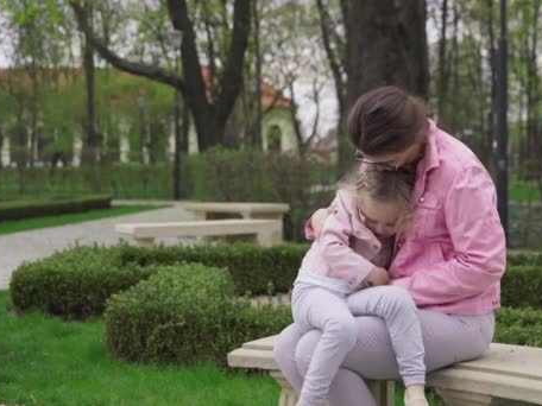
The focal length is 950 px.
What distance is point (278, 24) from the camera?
41.2 metres

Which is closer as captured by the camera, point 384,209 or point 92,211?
point 384,209

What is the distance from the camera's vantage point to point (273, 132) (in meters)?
59.4

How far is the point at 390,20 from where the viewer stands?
1448 centimetres

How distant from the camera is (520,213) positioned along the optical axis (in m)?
15.0

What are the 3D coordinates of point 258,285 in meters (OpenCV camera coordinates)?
(-0.13, 0.86, 9.95)

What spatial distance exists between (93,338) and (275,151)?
9.91 metres

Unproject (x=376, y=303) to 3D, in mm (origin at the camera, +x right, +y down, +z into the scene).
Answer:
(347, 332, 3140)

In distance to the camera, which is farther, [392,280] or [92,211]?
[92,211]

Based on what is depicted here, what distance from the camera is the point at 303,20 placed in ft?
133

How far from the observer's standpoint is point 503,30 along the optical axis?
17.1 metres

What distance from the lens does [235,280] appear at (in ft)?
32.2

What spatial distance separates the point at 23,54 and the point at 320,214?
4139 cm

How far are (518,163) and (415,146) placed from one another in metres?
11.7

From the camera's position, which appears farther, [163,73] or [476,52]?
[476,52]

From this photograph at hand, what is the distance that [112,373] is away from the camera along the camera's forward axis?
5.73m

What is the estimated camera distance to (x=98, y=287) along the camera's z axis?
7982mm

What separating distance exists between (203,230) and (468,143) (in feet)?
33.4

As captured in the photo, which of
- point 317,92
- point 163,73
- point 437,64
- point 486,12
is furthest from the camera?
point 317,92

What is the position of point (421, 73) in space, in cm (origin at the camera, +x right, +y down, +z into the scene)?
(234, -203, 1483)

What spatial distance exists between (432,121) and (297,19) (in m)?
38.4

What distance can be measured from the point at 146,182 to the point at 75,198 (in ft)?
27.6

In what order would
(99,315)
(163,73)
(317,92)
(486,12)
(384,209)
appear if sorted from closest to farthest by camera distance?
(384,209) < (99,315) < (163,73) < (486,12) < (317,92)
